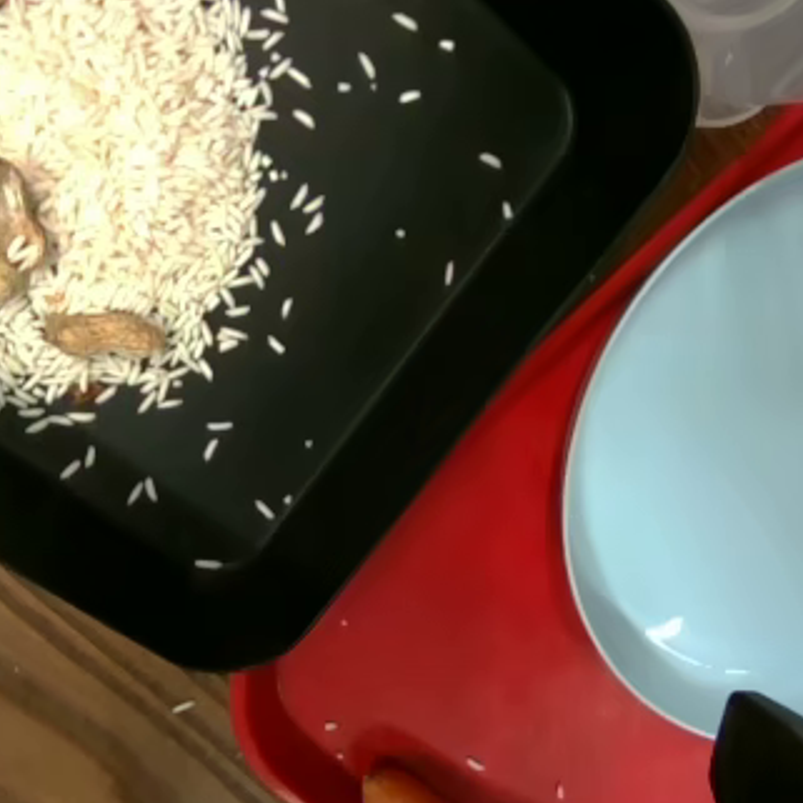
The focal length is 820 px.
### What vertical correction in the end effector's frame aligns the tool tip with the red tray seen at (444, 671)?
down by 10.4 cm

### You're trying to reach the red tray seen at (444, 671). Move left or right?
right

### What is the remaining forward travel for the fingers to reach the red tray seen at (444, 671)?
approx. 12.8 cm

